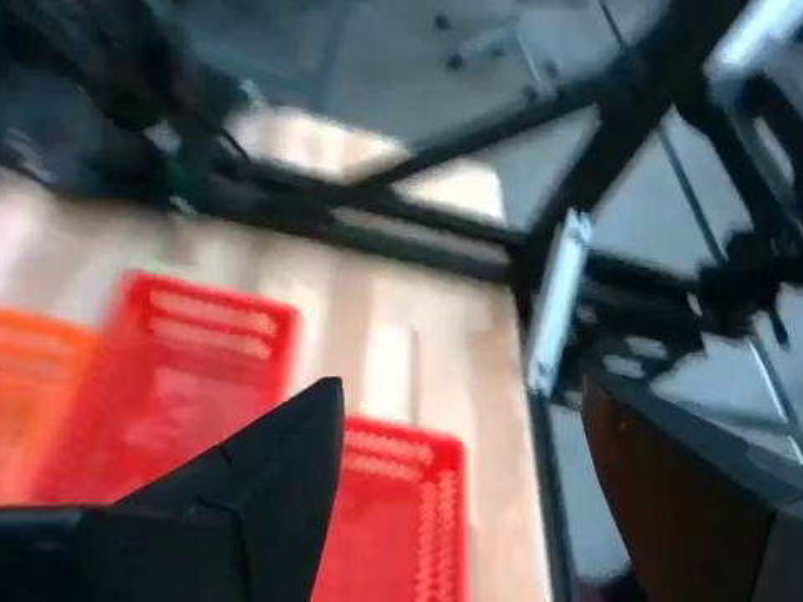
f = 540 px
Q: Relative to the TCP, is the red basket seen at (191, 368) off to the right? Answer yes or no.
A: No
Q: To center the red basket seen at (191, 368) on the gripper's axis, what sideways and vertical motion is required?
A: Left: 165 mm and down: 113 mm
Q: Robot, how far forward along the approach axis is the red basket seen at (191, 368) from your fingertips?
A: 241 mm
